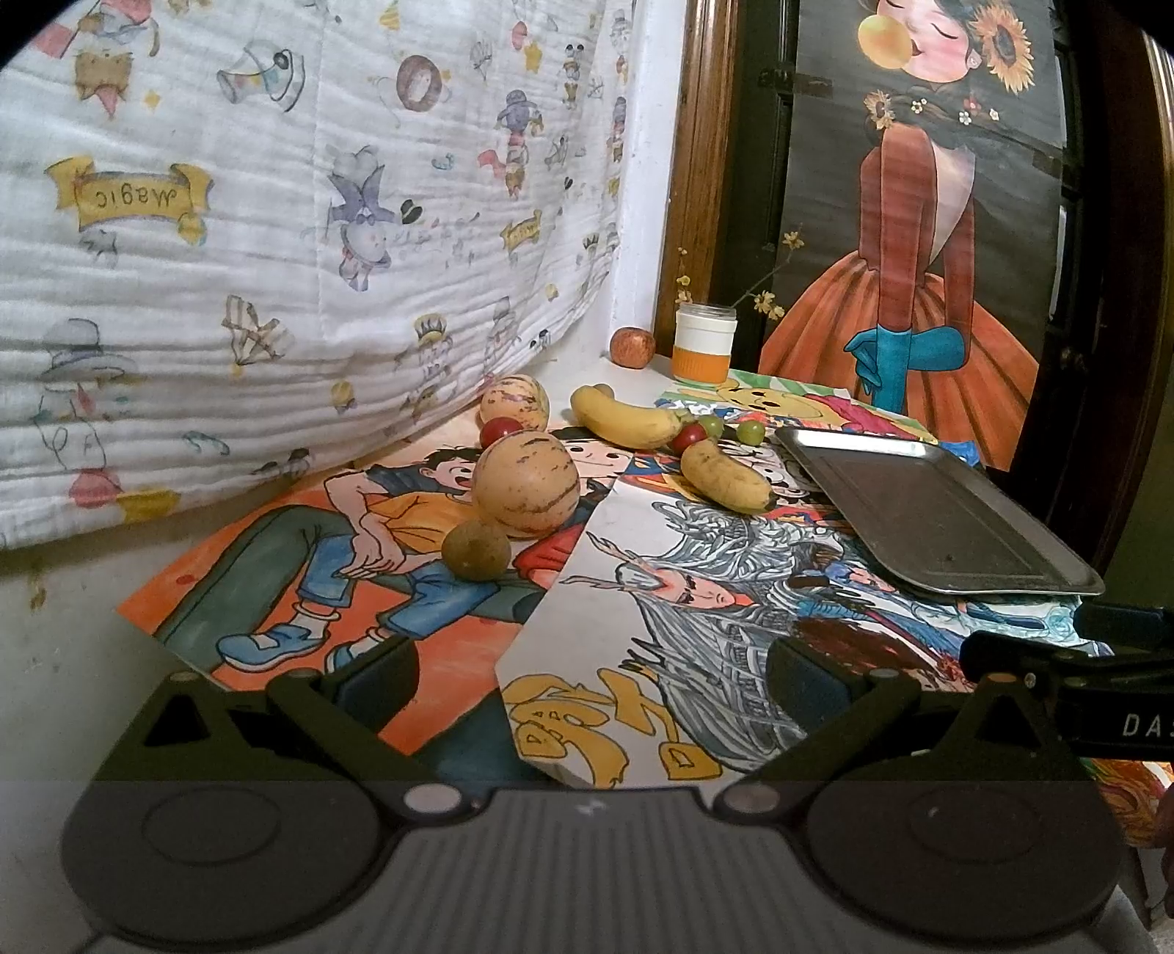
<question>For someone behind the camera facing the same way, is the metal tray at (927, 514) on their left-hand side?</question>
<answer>no</answer>
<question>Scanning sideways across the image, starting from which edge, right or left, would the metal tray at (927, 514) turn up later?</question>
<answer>left</answer>
